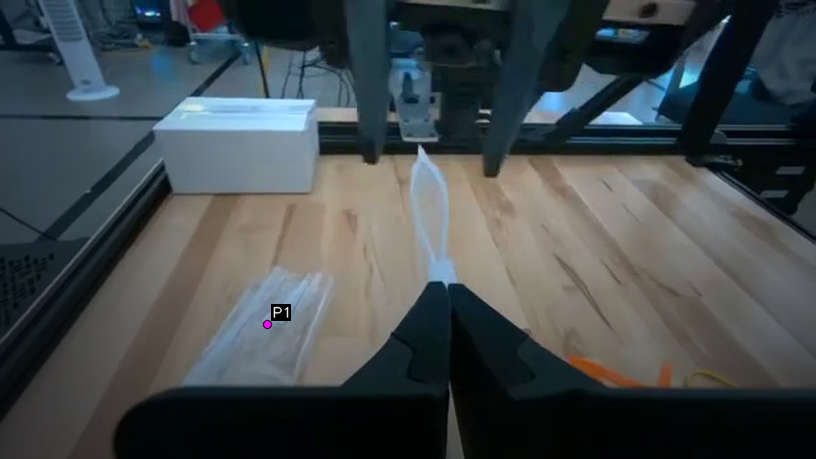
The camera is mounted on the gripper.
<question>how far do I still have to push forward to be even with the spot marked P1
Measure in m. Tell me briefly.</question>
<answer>Around 0.184 m to go.</answer>
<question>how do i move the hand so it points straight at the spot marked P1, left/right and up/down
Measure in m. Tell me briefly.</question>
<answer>Translate 0.125 m left and 0.123 m down.</answer>
